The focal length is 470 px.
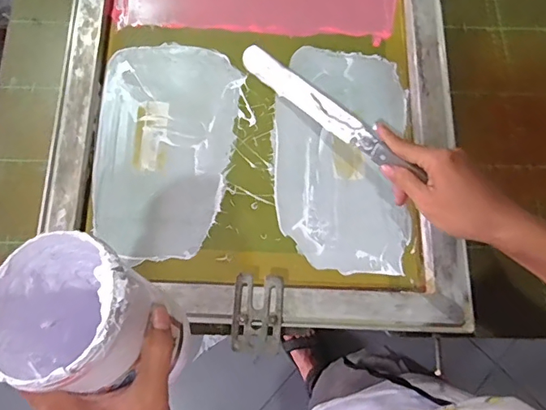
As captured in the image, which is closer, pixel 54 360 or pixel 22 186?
pixel 54 360

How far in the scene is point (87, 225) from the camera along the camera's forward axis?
0.54 meters

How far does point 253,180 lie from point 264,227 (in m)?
0.06

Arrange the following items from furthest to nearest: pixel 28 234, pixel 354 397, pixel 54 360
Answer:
1. pixel 354 397
2. pixel 28 234
3. pixel 54 360

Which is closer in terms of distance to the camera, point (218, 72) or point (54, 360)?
point (54, 360)

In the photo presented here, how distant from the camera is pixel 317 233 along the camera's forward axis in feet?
1.87

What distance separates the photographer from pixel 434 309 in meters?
0.54

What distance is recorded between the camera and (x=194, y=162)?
1.880 ft

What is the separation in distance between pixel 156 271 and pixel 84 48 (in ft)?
0.95

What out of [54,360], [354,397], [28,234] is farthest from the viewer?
[354,397]

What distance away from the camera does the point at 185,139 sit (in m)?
0.58

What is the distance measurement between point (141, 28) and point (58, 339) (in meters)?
0.41

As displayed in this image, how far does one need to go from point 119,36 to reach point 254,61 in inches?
7.19

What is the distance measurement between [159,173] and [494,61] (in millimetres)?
482

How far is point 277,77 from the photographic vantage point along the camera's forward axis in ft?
1.90

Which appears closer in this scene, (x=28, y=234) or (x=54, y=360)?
(x=54, y=360)

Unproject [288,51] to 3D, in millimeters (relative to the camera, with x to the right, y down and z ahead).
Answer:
(19, -201, 606)

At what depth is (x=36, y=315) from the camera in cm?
35.4

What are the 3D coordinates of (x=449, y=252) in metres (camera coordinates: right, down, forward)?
(0.193, 0.050, 0.553)

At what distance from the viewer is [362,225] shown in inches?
22.78

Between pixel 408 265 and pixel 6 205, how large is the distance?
0.48 m

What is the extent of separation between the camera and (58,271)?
35.3 centimetres

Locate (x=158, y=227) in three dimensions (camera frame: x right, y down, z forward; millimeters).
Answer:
(-137, 25, 555)
